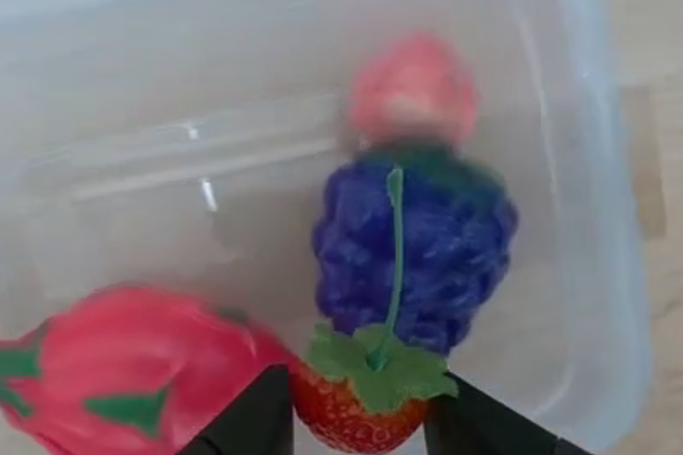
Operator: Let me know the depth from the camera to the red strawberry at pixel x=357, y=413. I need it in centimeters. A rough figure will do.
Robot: Around 9 cm.
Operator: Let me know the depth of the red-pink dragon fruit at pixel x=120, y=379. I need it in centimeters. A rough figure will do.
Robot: Around 12 cm.
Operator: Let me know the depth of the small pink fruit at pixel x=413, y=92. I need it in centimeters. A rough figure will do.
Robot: Around 13 cm.
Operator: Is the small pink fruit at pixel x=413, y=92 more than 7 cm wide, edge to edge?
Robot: no
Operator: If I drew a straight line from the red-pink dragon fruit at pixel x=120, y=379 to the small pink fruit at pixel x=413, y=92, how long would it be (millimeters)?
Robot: I'd say 96 mm.
